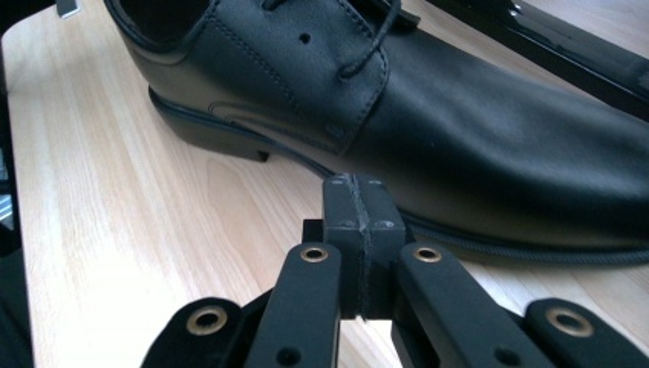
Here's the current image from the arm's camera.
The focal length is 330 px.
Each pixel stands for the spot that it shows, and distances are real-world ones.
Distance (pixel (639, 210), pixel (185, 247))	20.0cm
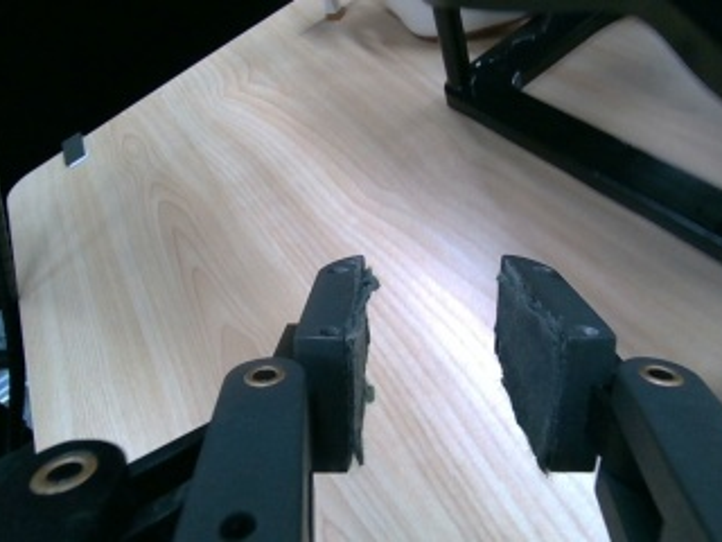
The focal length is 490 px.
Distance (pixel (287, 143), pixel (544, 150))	19.1cm
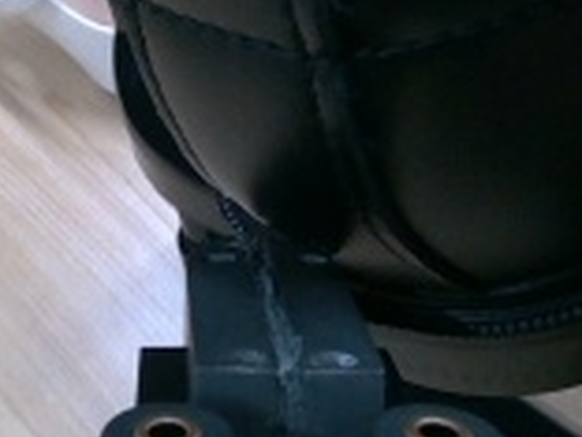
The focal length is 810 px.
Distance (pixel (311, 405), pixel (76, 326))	21.2cm
